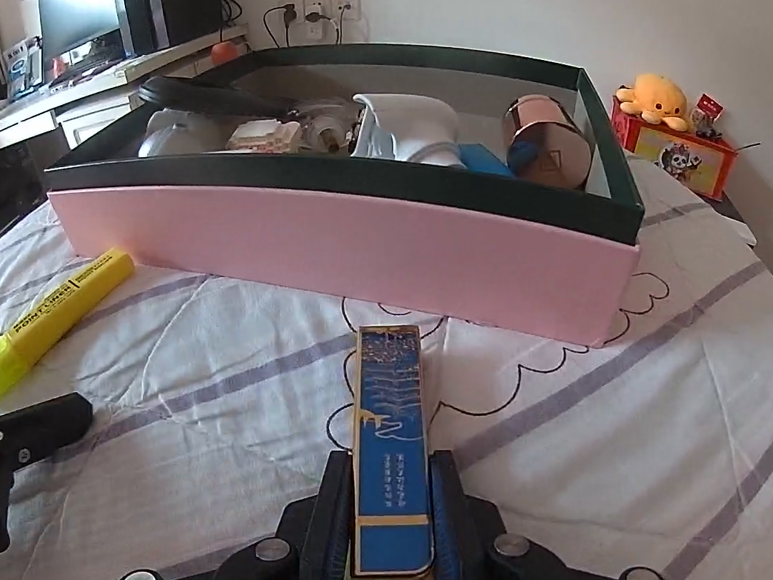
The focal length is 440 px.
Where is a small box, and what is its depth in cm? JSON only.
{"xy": [393, 548], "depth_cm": 9.1}
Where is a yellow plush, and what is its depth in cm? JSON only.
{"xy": [654, 97], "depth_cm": 77.5}
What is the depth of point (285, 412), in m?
0.14
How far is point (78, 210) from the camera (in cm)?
18.1
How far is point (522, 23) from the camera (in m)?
0.89
